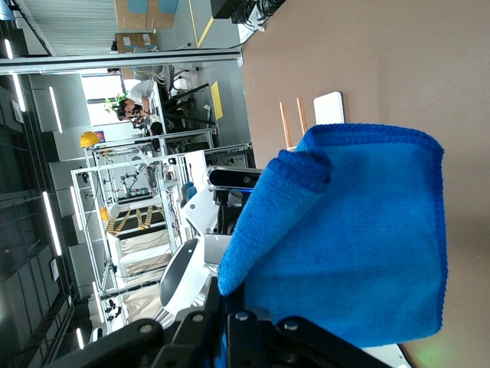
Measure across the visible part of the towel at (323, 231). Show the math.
Real size ≈ 10.5 cm
Opposite edges: (237, 222), (446, 244)
Size in pixels = √((446 − 237)² + (244 − 222)²) = 210 px
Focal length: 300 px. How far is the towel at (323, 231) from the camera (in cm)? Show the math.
Distance from the camera = focal length × real size / size in pixels = 300 × 10.5 / 210 = 15.0 cm
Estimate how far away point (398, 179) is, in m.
0.145
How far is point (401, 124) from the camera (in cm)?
59.6
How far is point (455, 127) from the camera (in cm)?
50.2
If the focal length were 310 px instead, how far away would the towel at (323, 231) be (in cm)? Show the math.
Distance from the camera = focal length × real size / size in pixels = 310 × 10.5 / 210 = 15.5 cm
